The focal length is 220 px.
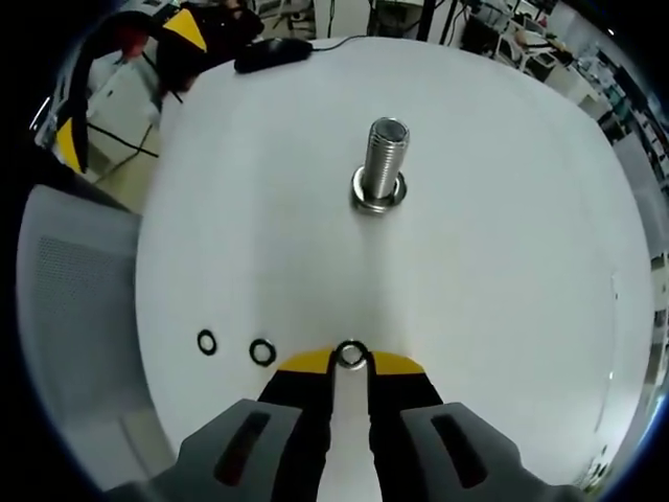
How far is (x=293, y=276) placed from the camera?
14.2cm

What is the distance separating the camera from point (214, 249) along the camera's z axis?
14.8cm

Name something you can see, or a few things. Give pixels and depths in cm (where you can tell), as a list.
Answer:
- grey mesh chair (73, 294)
- pinched washer (354, 352): 12.9 cm

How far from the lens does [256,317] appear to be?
13.6 cm

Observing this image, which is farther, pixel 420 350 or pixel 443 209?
pixel 443 209

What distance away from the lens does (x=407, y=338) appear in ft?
0.431

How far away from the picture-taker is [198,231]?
0.499 feet

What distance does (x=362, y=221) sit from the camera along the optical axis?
0.493ft

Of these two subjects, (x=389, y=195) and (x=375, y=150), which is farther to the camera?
(x=389, y=195)

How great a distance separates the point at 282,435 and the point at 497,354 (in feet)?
0.515

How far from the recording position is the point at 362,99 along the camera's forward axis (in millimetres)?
182

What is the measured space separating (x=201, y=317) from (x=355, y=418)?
0.430ft

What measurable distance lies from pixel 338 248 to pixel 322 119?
12.4 cm

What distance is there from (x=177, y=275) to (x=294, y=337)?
0.362 ft

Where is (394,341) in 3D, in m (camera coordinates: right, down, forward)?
(0.033, 0.054, 0.131)

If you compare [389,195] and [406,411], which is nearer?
[406,411]

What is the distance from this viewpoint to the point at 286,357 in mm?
131

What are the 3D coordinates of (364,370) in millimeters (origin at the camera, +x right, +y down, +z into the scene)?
(14, 72, 127)
